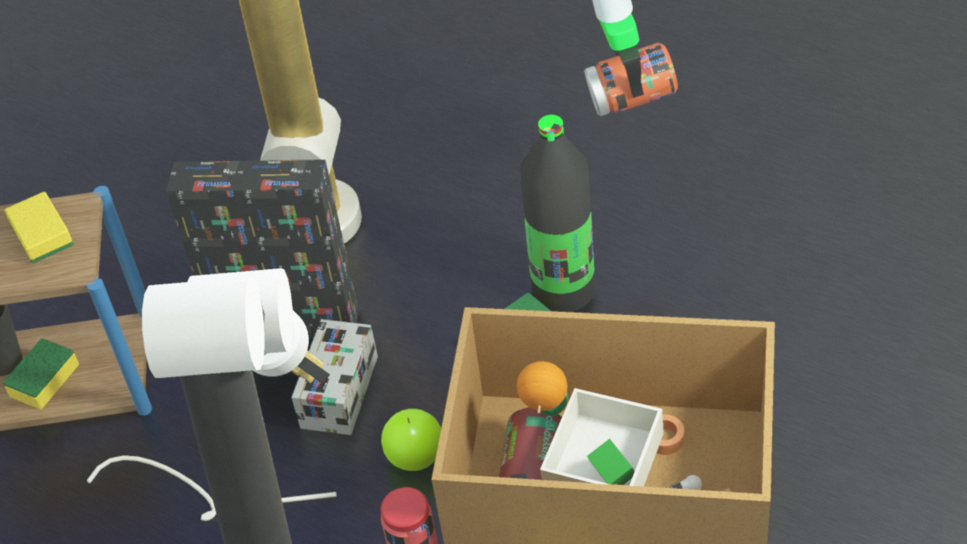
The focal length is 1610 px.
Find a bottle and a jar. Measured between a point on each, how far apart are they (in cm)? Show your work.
Bottle: pixel (557, 220), depth: about 208.0 cm
Jar: pixel (616, 83), depth: about 207.0 cm
Difference in the image plane: about 19.1 cm
Depth difference = 208.0 - 207.0 = 1.0 cm
Straight-line distance = sqrt(difference in the image plane^2 + depth difference^2) = sqrt(19.1^2 + 1.0^2) = 19.1 cm
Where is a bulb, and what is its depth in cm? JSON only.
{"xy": [689, 483], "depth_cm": 198.0}
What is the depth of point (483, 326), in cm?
201.7
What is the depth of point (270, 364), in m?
1.601
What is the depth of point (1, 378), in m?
2.207
